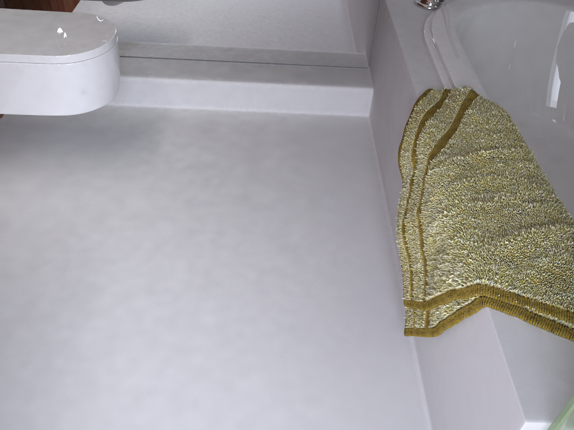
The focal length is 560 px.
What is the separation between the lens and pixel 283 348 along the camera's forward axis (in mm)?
1460

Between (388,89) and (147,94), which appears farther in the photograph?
(147,94)

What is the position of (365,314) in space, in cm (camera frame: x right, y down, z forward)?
(22, 28, 156)

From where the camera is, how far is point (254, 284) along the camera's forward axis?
1619 millimetres

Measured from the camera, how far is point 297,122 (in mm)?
2265

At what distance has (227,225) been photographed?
70.8 inches

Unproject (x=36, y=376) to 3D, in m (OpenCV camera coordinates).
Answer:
(-0.61, 0.39, 1.37)

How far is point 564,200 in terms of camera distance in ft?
6.11

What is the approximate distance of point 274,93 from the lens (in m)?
2.26

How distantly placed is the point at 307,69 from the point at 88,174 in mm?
979

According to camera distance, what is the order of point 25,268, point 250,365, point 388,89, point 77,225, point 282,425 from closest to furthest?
point 282,425 < point 250,365 < point 25,268 < point 77,225 < point 388,89

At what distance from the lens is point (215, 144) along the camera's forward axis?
2.12 metres

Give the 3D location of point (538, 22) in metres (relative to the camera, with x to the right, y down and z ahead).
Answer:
(0.93, -0.71, 2.08)

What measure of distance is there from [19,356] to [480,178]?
118 centimetres

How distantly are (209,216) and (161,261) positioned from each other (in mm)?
239

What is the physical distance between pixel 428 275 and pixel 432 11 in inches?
45.6

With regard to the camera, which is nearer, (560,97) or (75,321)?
(75,321)

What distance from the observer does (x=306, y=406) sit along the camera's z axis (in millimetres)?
1340

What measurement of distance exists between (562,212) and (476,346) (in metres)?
0.33

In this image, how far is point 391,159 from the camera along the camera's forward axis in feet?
6.14

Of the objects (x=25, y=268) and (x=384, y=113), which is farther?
(x=384, y=113)

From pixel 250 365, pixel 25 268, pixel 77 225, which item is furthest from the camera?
pixel 77 225

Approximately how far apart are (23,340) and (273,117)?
1267mm
